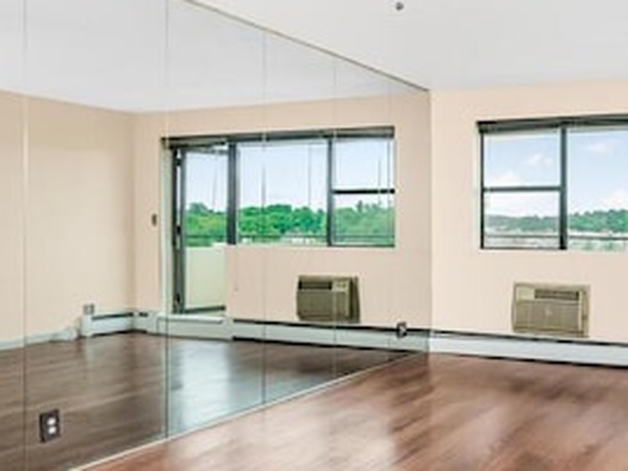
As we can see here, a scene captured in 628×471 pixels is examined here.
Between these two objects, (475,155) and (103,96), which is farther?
(475,155)

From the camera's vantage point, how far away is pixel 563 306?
6.48 meters

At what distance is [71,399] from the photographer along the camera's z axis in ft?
13.4

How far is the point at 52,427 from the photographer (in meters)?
3.99

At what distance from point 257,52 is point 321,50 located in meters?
0.73

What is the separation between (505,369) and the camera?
6404mm

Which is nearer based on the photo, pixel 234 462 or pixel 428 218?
pixel 234 462

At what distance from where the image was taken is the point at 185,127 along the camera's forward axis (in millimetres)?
4654

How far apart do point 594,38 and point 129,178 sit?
3334 mm

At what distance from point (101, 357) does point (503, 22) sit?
10.7ft

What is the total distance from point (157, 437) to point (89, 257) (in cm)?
115

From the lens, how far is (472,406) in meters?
5.10

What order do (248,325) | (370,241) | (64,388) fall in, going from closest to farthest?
(64,388) < (248,325) < (370,241)

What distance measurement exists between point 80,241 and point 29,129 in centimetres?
64

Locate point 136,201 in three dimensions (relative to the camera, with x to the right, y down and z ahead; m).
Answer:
(-0.97, -0.20, 4.44)

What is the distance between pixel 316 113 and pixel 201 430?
98.8 inches

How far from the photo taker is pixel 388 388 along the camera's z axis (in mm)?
5802

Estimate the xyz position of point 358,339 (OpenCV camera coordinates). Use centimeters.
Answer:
(43, 91, 630)

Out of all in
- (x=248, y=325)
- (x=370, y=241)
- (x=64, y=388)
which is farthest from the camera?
(x=370, y=241)

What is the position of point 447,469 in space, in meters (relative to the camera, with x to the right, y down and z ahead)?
(0.73, 1.26, 3.77)

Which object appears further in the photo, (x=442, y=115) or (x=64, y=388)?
(x=442, y=115)

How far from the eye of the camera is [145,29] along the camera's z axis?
445cm

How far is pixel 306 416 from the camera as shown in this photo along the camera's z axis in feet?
16.5
